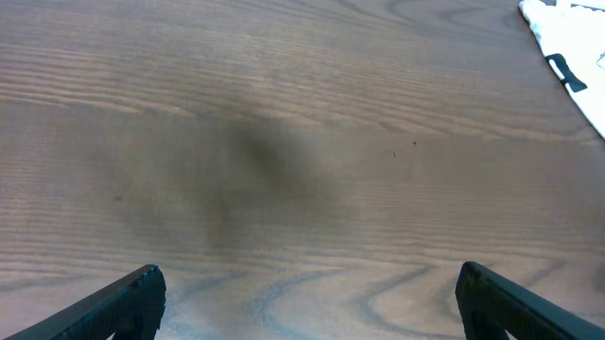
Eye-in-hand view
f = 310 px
Q1. Could you estimate how far the point at x=66, y=67 is from the camera in inches?
A1. 14.2 in.

Q2. Tell me the distance from the camera to the point at x=572, y=233. [inches]
A2. 16.5 in.

Q3. Guess how far the point at x=94, y=112 is from the lens. [inches]
A3. 13.7 in.

Q4. How far does the camera sit from the point at x=278, y=145 in inches?
A4. 14.9 in.

Q5. From this vantage point, how far off is the point at x=236, y=22 in inches?
A5. 17.4 in.

Q6. Is distance camera to the point at x=116, y=86 smaller than 10 in? (yes/no)
A6. No.

Q7. How far away does the point at x=456, y=254 sit from the point where this was shot in inches?
A7. 14.6 in.

Q8. Kindly provide the distance between the point at x=94, y=112 and the point at x=456, y=254. [inches]
A8. 18.0 in.

